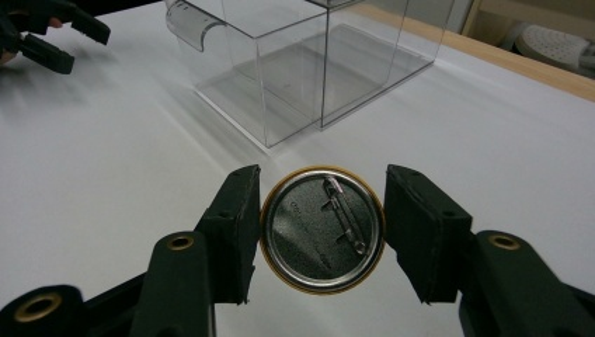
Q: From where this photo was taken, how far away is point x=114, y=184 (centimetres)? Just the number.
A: 24.5
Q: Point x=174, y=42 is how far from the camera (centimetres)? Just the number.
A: 42.4
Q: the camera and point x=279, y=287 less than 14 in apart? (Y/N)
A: Y
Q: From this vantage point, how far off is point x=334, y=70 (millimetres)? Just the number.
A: 251
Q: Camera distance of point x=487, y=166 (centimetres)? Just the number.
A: 25.5
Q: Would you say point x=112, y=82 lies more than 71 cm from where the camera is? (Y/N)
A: N
